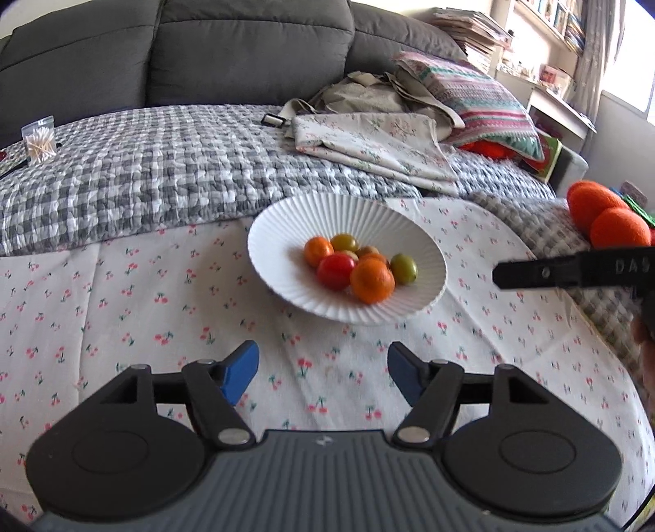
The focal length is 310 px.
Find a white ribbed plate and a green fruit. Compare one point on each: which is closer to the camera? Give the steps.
White ribbed plate: at (281, 231), depth ~ 34.2 cm
Green fruit: at (403, 267), depth ~ 30.4 cm
Comparison: 30.4 < 34.2
Closer to the camera: green fruit
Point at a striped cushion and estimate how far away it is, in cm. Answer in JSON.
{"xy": [492, 115], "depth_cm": 58.6}
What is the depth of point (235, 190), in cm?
37.8
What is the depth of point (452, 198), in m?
0.506
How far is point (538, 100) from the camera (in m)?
1.036
